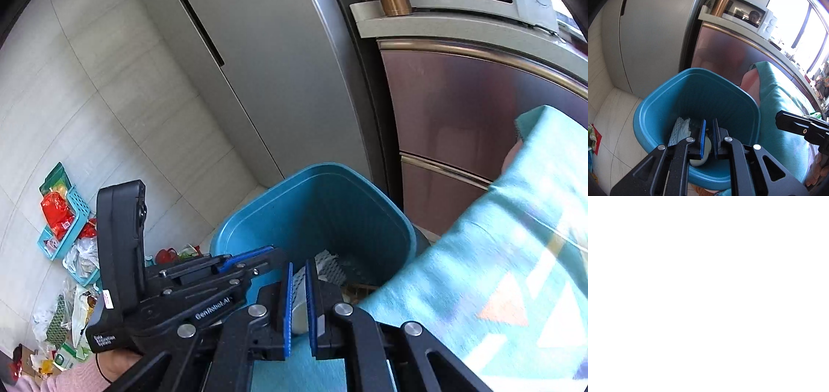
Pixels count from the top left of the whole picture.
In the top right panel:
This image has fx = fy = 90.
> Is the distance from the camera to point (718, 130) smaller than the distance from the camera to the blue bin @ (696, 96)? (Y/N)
Y
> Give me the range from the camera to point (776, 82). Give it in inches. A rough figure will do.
I'd say 8 inches.
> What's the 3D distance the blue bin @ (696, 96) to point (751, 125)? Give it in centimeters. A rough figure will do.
About 15 centimeters apart.
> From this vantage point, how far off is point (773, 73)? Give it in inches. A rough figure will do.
10 inches.
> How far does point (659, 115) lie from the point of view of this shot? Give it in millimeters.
That's 170 millimeters.
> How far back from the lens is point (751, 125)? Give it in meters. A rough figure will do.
Roughly 0.18 meters from the viewpoint.
